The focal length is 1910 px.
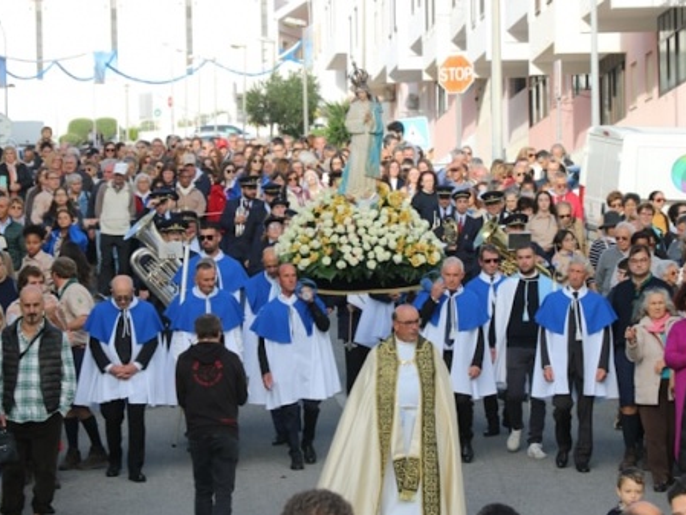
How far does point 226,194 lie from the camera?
89.0 feet

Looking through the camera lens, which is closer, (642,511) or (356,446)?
(642,511)

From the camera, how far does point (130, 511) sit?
47.3ft

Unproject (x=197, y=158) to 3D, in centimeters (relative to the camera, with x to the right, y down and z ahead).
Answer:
(-254, -174, 3350)

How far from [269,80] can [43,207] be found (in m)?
52.7

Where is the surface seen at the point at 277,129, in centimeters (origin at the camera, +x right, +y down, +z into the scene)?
(-271, -529, 7873)

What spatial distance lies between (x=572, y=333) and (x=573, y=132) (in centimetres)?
2821

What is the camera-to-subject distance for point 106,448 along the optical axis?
16.9 meters

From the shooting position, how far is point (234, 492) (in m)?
14.9

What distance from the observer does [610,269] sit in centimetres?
1908

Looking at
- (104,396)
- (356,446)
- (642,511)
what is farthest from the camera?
(104,396)

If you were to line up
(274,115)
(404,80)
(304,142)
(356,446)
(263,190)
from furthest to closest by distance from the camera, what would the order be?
(274,115), (404,80), (304,142), (263,190), (356,446)

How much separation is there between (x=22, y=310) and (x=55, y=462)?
115cm

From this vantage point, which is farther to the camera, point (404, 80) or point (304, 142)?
point (404, 80)

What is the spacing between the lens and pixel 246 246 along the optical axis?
74.8 ft

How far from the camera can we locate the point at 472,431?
16956mm

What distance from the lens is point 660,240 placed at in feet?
65.5

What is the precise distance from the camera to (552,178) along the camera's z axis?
24.8 m

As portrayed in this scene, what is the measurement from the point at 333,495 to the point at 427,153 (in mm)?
30930

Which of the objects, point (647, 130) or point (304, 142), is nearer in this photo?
point (647, 130)

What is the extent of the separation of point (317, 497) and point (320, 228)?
799 centimetres

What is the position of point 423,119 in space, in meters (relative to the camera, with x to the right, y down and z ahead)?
(1.71, -2.91, 40.36)

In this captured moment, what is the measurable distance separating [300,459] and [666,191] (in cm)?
999
